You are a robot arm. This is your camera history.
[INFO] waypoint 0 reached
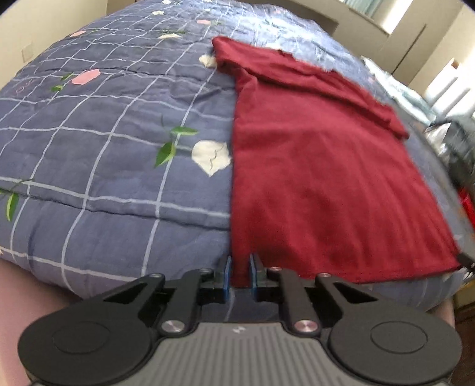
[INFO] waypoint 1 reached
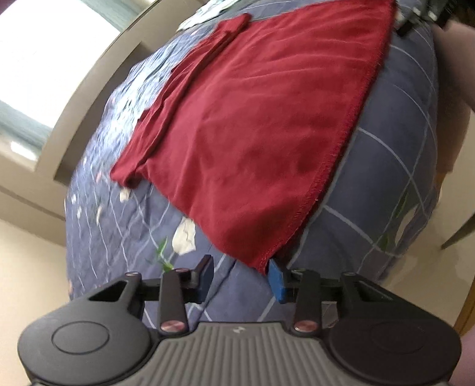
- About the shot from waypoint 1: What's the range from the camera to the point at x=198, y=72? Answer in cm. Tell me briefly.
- Depth: 39.6 centimetres.
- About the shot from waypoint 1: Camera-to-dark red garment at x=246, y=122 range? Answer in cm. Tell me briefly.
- Depth: 22.4 centimetres.
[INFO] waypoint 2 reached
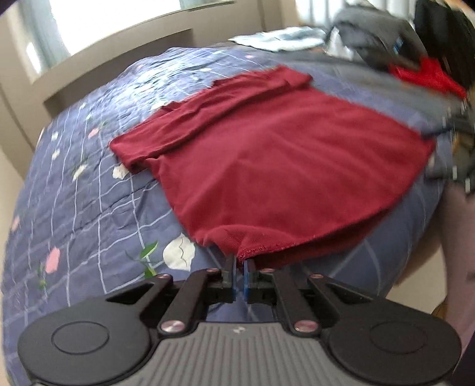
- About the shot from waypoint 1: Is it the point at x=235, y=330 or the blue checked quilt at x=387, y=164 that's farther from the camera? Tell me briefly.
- the blue checked quilt at x=387, y=164
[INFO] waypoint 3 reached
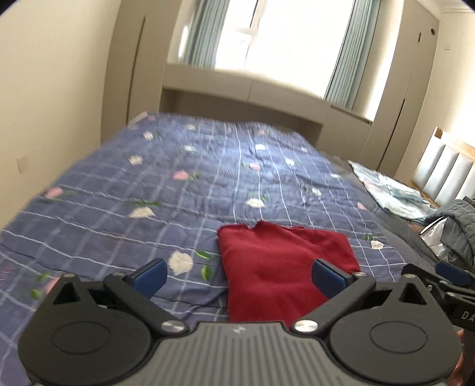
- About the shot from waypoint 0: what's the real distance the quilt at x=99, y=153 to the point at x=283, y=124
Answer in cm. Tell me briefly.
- About 21.6 centimetres.
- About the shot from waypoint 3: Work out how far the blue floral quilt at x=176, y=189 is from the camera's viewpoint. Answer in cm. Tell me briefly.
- Estimated at 56.4 centimetres.
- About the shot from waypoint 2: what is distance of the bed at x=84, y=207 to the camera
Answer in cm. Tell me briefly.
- Looks like 34.2 centimetres.
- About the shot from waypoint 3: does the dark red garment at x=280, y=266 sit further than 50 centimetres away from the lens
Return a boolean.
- False
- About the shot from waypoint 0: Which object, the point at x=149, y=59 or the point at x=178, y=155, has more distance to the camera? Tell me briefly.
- The point at x=149, y=59 is more distant.
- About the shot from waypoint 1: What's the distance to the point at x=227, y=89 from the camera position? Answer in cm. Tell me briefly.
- Estimated at 28.3 centimetres.
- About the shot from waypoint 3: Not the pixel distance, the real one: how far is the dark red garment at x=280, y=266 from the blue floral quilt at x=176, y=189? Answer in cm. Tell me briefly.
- About 33.7 centimetres, straight-line.
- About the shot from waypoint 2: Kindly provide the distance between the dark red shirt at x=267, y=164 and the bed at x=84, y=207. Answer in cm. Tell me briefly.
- Estimated: 32.7 centimetres.
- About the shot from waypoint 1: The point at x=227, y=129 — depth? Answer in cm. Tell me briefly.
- Depth: 24.1 centimetres.
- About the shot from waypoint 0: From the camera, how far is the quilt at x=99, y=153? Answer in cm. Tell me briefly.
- I'd estimate 18.3 centimetres.
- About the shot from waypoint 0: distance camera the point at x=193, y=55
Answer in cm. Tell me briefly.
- Looks like 35.3 centimetres.
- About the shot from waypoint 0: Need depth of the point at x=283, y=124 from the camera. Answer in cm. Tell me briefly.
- About 27.7 centimetres.
